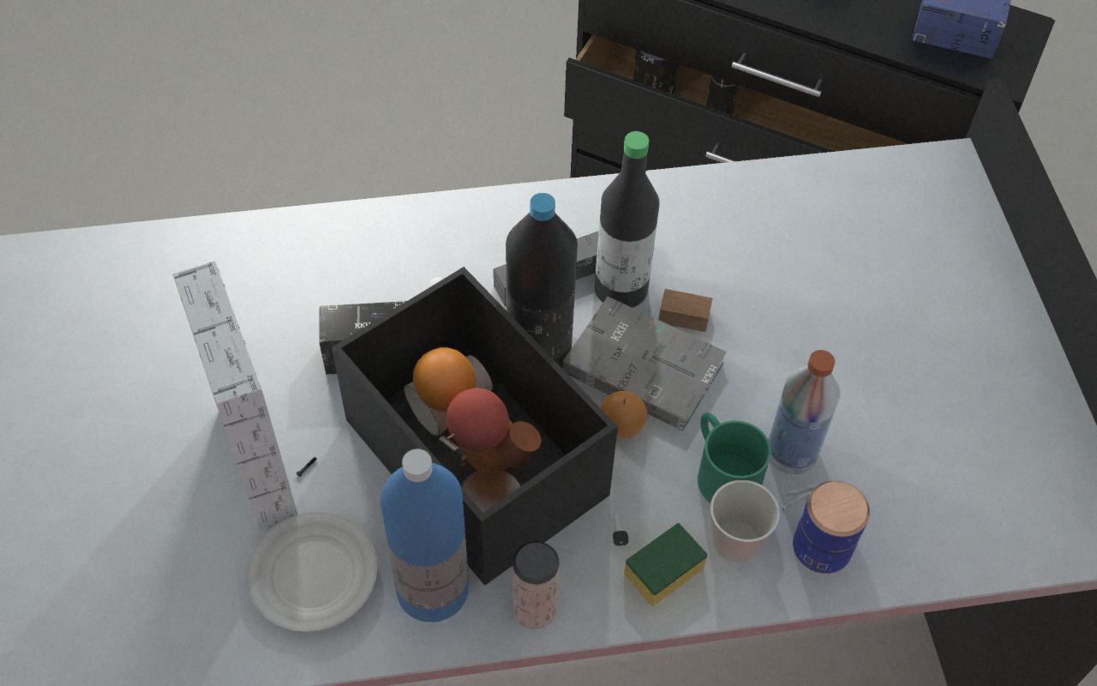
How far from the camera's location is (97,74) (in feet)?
10.744

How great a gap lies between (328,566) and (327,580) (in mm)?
18

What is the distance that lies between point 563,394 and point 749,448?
26.0cm

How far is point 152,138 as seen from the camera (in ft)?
10.367

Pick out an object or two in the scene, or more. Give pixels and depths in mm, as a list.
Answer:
- plate [311, 571]: 1653 mm
- mug [731, 454]: 1757 mm

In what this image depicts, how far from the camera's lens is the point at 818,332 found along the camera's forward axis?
187.5 cm

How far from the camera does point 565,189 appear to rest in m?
2.015

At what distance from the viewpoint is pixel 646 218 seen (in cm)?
174.0

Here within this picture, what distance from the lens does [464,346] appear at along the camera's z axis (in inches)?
72.29

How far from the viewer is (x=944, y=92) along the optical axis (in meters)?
2.210

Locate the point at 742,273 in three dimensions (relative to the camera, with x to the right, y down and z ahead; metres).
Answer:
(0.277, -0.100, 1.931)

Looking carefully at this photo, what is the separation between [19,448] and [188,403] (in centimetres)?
21.9

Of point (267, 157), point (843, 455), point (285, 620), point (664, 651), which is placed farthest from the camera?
point (267, 157)

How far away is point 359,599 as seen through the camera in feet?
5.324

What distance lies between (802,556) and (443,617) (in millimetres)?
444

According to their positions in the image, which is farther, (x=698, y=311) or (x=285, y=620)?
(x=698, y=311)

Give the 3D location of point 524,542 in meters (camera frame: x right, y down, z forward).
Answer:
(-0.030, 0.241, 1.639)

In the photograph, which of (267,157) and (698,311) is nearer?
(698,311)
